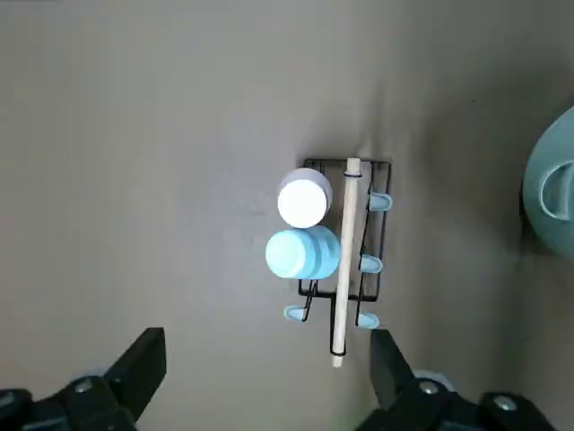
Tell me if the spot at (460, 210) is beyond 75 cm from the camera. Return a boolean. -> False
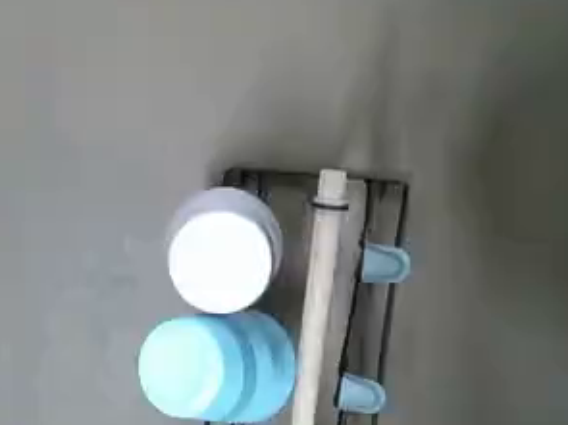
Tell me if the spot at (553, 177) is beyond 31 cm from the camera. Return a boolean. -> True
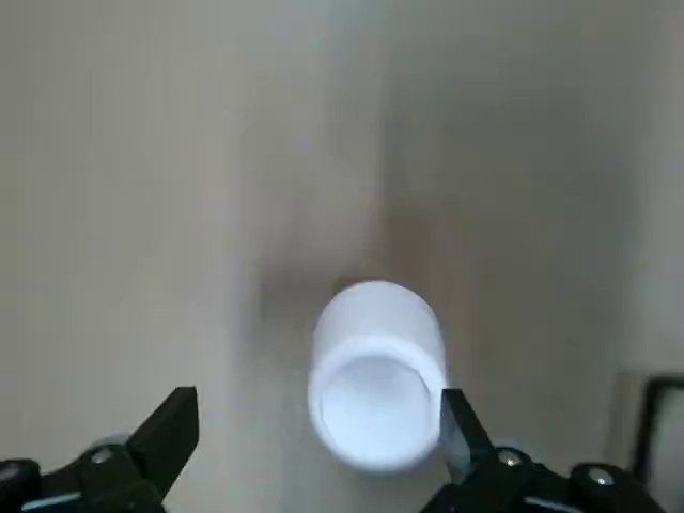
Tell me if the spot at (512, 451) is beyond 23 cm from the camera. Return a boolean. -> False
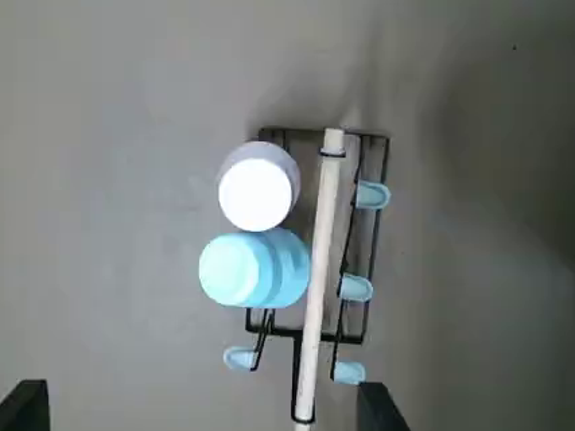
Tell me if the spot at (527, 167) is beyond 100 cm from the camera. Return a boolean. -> False
